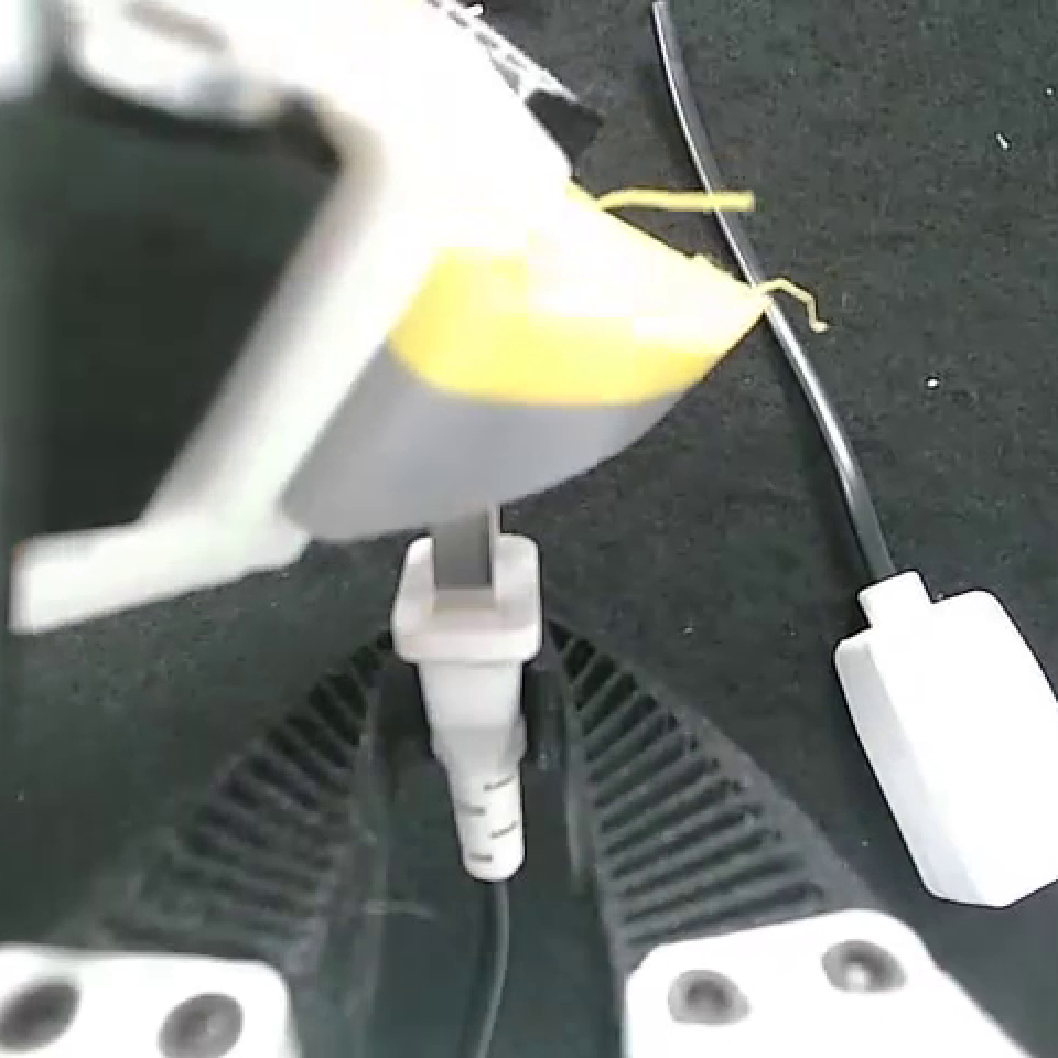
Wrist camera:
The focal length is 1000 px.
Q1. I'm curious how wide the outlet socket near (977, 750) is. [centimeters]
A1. about 3.3 cm

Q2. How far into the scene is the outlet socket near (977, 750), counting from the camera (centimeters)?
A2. about 16.8 cm

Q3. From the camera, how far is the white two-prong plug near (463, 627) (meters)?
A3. about 0.109 m

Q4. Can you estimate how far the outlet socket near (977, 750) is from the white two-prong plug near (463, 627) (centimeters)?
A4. about 10.4 cm

